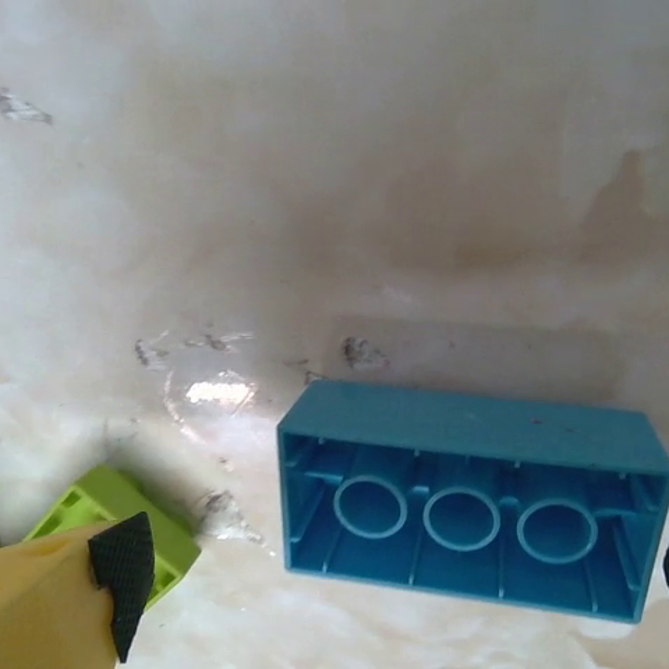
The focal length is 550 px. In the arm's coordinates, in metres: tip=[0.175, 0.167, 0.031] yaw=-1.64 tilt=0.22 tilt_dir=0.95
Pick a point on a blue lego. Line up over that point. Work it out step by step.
Blue lego: pixel (473, 502)
Spot straight below the gripper: (410, 534)
Gap right in the image ≈ 0.011 m
Gap up in the image ≈ 0.004 m
Image right, in the arm's axes = (cos(yaw), sin(yaw)) = (cos(-1.64), sin(-1.64)) = (-0.069, -0.998)
Image up, in the arm's axes = (-sin(yaw), cos(yaw)) = (0.998, -0.069)
Move = gap right × image right + gap up × image up = 0.011 × (-0.069, -0.998) + 0.004 × (0.998, -0.069) = (0.003, -0.011) m
Target = tip + move = (0.175, 0.167) + (0.003, -0.011) = (0.178, 0.156) m
Distance to move = √(0.003² + (-0.011)²) = 0.011 m
Already lined up (within 0.02 m)? 0.011 < 0.02, so yes
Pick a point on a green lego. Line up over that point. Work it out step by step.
Green lego: pixel (110, 509)
Spot straight below the gripper: (410, 534)
Gap right in the image ≈ -0.067 m
Gap up in the image ≈ -0.010 m (measured parallel to the ground, though from here the point appears above the landing spot)
Image right, in the arm's axes = (cos(yaw), sin(yaw)) = (cos(-1.64), sin(-1.64)) = (-0.069, -0.998)
Image up, in the arm's axes = (-sin(yaw), cos(yaw)) = (0.998, -0.069)
Move = gap right × image right + gap up × image up = -0.067 × (-0.069, -0.998) + (-0.010) × (0.998, -0.069) = (-0.005, 0.068) m
Target = tip + move = (0.175, 0.167) + (-0.005, 0.068) = (0.170, 0.235) m
Distance to move = √((-0.005)² + 0.068²) = 0.068 m
Already lined up (within 0.02 m)? 0.068 ≥ 0.02, so no
